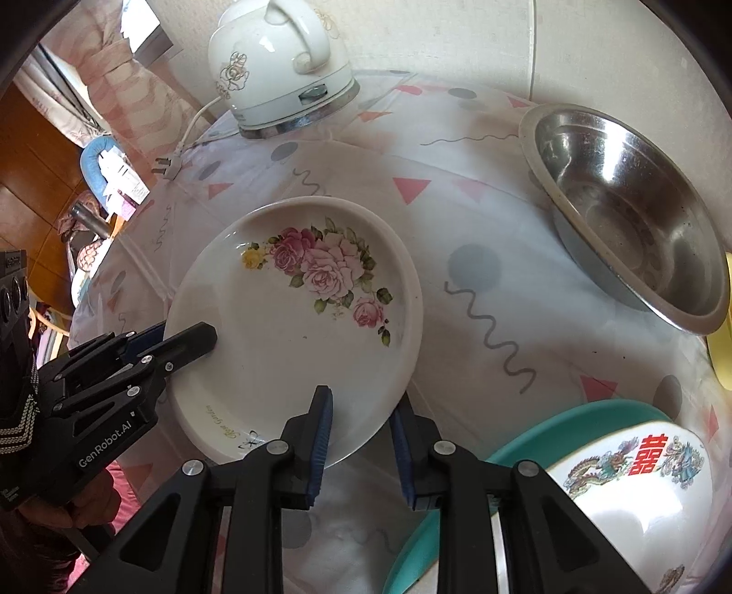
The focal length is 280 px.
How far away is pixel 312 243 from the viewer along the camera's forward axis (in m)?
0.163

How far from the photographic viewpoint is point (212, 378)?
15.1 centimetres

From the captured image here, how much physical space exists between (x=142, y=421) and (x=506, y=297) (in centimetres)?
18.6

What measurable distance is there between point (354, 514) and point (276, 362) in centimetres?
9.0

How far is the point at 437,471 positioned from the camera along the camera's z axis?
0.072 m

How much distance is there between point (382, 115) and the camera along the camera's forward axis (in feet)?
0.700

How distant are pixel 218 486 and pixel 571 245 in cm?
19.0

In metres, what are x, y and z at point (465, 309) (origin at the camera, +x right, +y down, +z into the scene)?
(0.054, -0.005, 0.137)

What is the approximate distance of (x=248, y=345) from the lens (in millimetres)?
155

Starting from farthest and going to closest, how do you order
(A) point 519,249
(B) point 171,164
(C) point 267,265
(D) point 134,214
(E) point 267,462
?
(D) point 134,214 → (B) point 171,164 → (C) point 267,265 → (A) point 519,249 → (E) point 267,462

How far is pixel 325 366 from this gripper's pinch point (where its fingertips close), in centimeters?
2.5

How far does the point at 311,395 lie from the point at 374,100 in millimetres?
285

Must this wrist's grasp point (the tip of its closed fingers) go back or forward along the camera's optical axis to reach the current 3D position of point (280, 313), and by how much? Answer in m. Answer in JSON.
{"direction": "forward", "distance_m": 0.028}

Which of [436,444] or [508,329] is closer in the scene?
[436,444]

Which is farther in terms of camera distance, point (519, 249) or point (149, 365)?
point (519, 249)

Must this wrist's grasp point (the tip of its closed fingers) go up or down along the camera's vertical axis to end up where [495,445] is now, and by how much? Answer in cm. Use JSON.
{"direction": "down", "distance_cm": 2.2}

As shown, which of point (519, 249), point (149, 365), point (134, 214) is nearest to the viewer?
point (149, 365)

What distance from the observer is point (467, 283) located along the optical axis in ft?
0.465

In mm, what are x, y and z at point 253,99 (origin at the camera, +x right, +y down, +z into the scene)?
(-106, -219, 201)

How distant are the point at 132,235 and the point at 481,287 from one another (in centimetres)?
38.2

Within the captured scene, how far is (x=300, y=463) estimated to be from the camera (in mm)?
73

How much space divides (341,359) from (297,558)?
0.116m

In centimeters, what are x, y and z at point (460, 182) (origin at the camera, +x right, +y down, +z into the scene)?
(6.8, -9.3, 16.6)

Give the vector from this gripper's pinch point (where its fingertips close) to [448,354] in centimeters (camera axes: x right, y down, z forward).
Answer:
(4.2, -2.0, 0.3)

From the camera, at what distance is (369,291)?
14.4 cm

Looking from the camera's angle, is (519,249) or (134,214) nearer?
(519,249)

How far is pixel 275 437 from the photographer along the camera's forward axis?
131 mm
